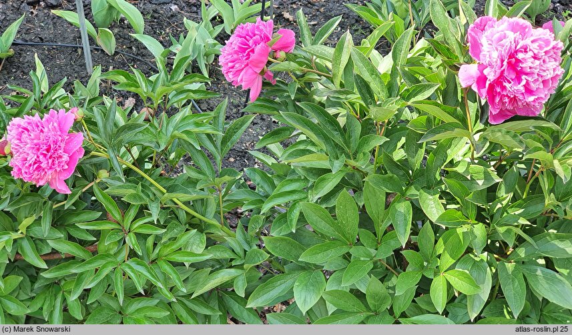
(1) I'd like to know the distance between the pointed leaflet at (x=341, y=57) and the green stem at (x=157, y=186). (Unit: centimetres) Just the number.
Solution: 31.3
